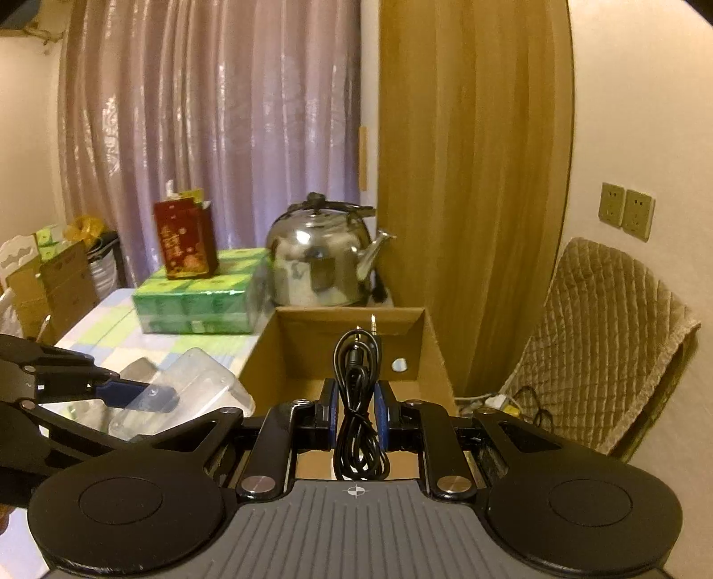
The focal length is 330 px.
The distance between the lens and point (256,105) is 131.4 cm.
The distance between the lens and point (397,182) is 70.2 cm.
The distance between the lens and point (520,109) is 61.3 cm.
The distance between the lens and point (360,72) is 122.3 cm.
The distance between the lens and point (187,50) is 108.1 cm.
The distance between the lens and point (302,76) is 124.7 cm.
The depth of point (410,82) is 59.5 cm.
